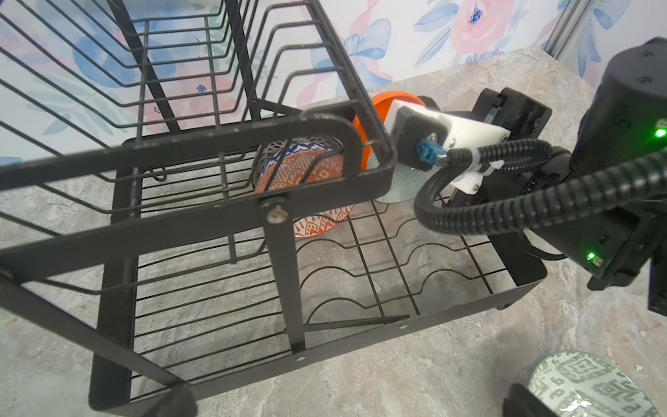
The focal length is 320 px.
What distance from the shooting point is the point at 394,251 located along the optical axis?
1.290ft

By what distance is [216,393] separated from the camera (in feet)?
0.959

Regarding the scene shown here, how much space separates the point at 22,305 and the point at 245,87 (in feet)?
0.984

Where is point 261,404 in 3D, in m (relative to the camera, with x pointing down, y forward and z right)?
(0.174, 0.298, -0.068)

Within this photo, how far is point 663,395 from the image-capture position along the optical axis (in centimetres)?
30.5

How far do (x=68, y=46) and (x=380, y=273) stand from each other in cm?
42.9

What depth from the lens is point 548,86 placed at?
0.607 meters

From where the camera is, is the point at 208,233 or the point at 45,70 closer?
the point at 208,233

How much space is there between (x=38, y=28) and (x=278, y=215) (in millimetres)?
412

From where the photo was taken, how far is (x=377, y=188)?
13.5 cm

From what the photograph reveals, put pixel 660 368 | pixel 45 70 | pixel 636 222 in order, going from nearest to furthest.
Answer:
pixel 636 222 → pixel 660 368 → pixel 45 70

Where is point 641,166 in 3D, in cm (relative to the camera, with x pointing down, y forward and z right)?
(-1.2, 9.2, 9.4)

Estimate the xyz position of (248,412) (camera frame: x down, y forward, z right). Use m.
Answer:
(0.179, 0.294, -0.079)

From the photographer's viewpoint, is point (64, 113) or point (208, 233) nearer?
point (208, 233)

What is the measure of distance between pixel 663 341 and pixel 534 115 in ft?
1.031

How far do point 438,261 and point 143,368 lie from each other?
31.3 centimetres

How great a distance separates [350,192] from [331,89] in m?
0.468

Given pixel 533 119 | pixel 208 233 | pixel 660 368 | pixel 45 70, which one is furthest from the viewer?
pixel 45 70

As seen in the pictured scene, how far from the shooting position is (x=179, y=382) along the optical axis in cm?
24.7

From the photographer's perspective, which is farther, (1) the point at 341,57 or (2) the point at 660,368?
(2) the point at 660,368

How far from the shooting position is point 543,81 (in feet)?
2.017

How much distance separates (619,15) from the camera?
0.594 meters

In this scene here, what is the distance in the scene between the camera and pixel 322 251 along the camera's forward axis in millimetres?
391
